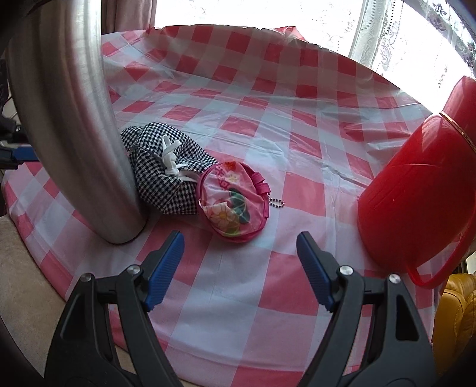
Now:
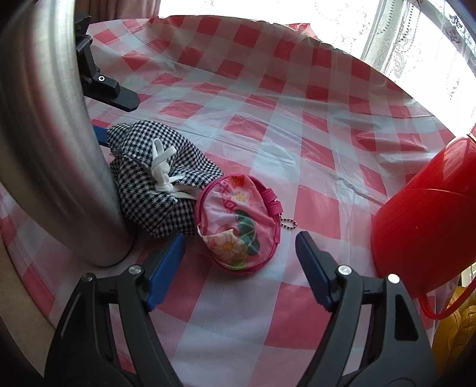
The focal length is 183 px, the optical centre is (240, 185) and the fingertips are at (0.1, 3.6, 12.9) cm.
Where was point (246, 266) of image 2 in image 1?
[239, 234]
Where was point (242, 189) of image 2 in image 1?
[233, 172]
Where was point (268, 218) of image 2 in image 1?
[256, 195]
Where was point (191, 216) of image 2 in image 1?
[194, 195]
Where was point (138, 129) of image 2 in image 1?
[149, 129]
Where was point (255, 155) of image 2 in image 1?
[248, 149]
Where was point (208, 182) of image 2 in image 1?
[206, 168]
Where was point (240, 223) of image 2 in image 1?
[232, 197]
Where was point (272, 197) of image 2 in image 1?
[260, 179]
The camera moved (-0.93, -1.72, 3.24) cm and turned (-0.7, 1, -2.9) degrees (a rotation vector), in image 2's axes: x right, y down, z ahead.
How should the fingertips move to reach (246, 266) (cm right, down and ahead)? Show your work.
Match in image 1: (239, 234)
Lens distortion: too large to triangulate
Estimated depth: about 11.6 cm
Right of the camera: about 0.4 cm
Down from the camera: about 5.5 cm
Offset = (right, down, depth) - fingertips = (0.4, 5.5, 11.6) - (0.1, 3.6, 12.9) = (0.3, 1.9, -1.3) cm
Would the fingertips close on that exact spot? maybe
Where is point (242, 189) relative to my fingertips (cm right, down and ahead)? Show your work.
Match in image 1: (233, 172)
Lens distortion: small
Corrected for the turn = (233, 172) rotated by (0.7, -1, 2.9) degrees = (231, 169)
Shift in y = 169 - 189 = -20 px
Pixels from centre = 169 - 185 = -16 px
Depth = (focal length * move down - pixels from centre * move ahead) / shift = (183 * (-1.72) - (-16) * 3.24) / (-20) = (-314.76 - (-51.84)) / (-20) = -262.92 / (-20) = 13.1 cm
Right of the camera = (x - centre x) * depth / focal length = (242 - 240) * 13.1 / 183 = 0.1 cm
Down from the camera = (y - centre y) * depth / focal length = (189 - 185) * 13.1 / 183 = 0.3 cm
Offset = (right, down, depth) - fingertips = (0.1, 0.3, 13.1) - (0.1, 3.6, 12.9) = (0.0, -3.3, 0.2) cm
Would the fingertips close on that exact spot? no
